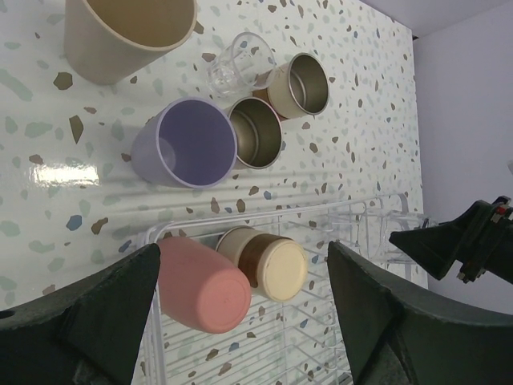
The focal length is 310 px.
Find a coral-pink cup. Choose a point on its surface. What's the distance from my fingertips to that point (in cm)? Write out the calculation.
Where the fingertips would meet: at (244, 246), depth ~ 14.8 cm
Coral-pink cup: at (205, 293), depth ~ 23.6 cm
Forward = object depth - fingertip depth = 23.6 - 14.8 = 8.8 cm
Right of the fingertips ~ -3.4 cm
Down from the fingertips ~ 5.0 cm
Distance = sqrt(forward**2 + right**2 + down**2) = sqrt(8.8**2 + (-3.4)**2 + 5.0**2) = 10.7 cm
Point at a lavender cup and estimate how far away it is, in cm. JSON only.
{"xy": [186, 147], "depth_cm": 34.3}
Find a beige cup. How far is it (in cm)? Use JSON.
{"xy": [115, 38], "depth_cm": 20.7}
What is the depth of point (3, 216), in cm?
26.3
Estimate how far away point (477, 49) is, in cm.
72.2
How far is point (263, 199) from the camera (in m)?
0.448
